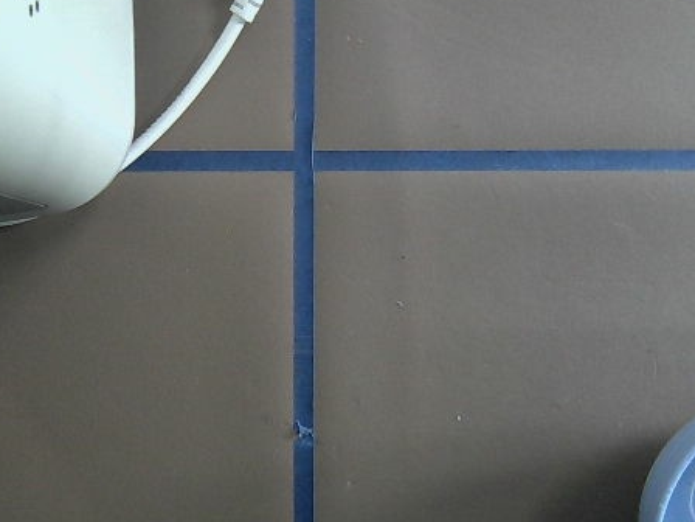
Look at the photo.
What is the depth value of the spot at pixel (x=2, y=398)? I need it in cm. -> Roughly 34.8 cm from the viewpoint.
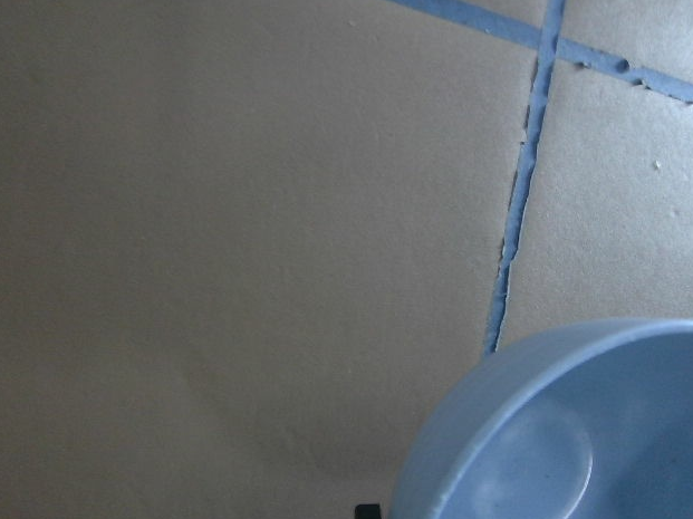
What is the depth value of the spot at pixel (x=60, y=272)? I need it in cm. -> Roughly 18.0 cm from the viewpoint.
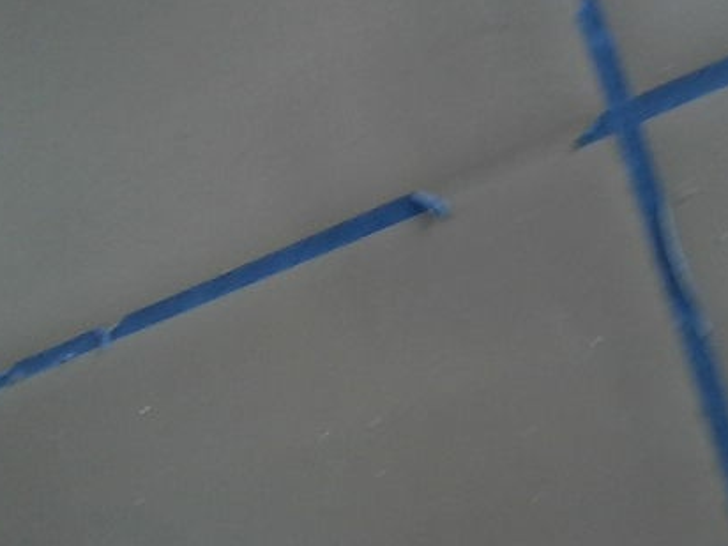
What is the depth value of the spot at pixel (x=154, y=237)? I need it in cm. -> Roughly 40.6 cm from the viewpoint.
